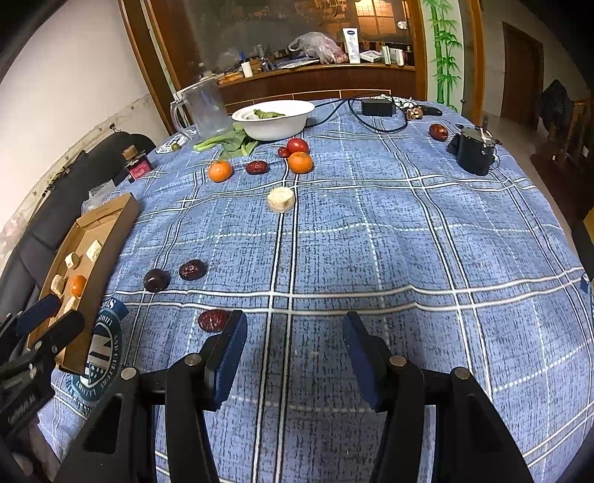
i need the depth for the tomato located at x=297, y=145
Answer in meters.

0.308 m, roughly.

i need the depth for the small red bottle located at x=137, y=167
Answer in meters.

0.409 m, roughly.

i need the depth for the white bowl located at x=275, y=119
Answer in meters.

0.312 m, roughly.

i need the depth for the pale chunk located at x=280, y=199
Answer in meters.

0.241 m, roughly.

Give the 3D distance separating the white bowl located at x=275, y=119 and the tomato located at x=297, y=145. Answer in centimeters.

Around 6.2 cm, point to point.

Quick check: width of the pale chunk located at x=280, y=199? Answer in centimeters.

About 3.1 cm.

